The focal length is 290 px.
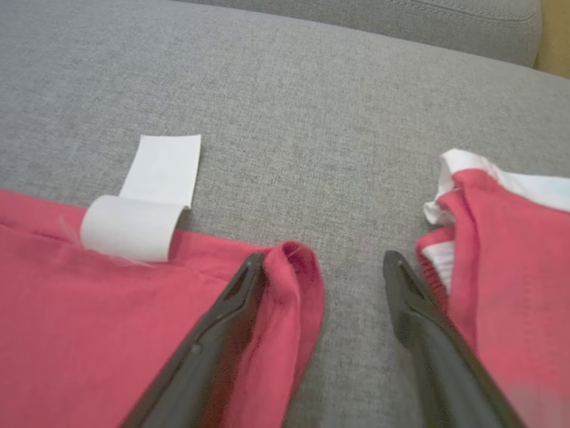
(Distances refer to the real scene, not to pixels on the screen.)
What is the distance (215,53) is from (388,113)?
9.9cm

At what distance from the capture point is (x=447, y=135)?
14.2 centimetres

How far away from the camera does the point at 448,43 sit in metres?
0.29

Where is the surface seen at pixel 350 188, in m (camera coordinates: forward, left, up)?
(0.121, -0.028, 0.011)

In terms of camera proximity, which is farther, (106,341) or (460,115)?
(460,115)

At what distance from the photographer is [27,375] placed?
0.276ft

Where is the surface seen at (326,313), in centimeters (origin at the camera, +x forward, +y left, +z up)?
(9.6, -1.4, -3.4)

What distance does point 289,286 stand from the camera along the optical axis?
0.09 metres

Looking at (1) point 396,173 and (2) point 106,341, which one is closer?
(2) point 106,341

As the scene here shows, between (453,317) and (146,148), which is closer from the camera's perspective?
(453,317)

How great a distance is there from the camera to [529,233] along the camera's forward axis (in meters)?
0.07

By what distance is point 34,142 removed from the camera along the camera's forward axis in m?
0.13

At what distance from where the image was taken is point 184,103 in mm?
145

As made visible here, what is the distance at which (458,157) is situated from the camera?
9.3 cm

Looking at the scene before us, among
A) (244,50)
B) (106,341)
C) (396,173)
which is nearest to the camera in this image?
(106,341)

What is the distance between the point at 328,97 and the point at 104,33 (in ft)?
0.43

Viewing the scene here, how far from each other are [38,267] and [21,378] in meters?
0.03

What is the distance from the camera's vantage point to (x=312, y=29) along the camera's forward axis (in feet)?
0.65

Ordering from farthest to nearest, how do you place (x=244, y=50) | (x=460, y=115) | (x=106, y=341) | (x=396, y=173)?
(x=244, y=50) → (x=460, y=115) → (x=396, y=173) → (x=106, y=341)

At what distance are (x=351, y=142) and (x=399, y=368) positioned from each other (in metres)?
0.10

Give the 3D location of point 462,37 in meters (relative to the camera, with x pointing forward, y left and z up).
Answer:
(0.289, -0.181, 0.182)

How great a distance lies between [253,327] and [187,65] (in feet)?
0.46

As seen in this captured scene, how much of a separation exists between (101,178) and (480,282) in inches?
5.25
